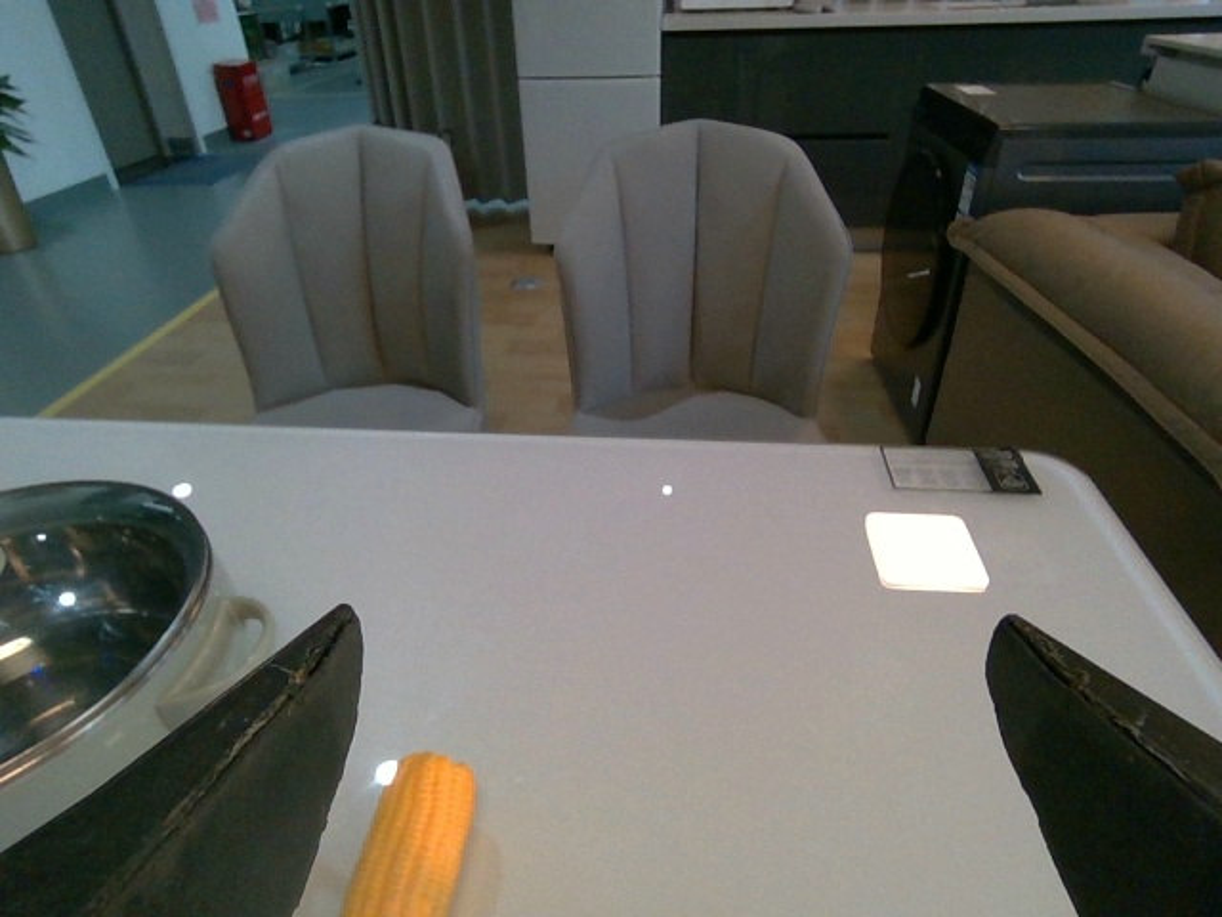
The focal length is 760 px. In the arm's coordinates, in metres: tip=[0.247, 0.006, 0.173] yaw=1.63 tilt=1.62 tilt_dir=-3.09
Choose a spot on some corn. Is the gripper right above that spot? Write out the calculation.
Corn: at (409, 841)
Spot straight below the gripper: below the picture
Offset right in the picture ≈ -0.115 m
Offset up in the picture ≈ 0.168 m
Picture right, in the arm's axes = (cos(yaw), sin(yaw)) = (cos(1.63), sin(1.63)) = (-0.059, 0.998)
Picture up, in the arm's axes = (-sin(yaw), cos(yaw)) = (-0.998, -0.059)
Move = offset right × picture right + offset up × picture up = -0.115 × (-0.059, 0.998) + 0.168 × (-0.998, -0.059) = (-0.161, -0.125) m
Target = tip + move = (0.247, 0.006) + (-0.161, -0.125) = (0.086, -0.119) m
Distance to move = √((-0.161)² + (-0.125)²) = 0.204 m
Lined up (within 0.02 m)? 0.204 ≥ 0.02, so no
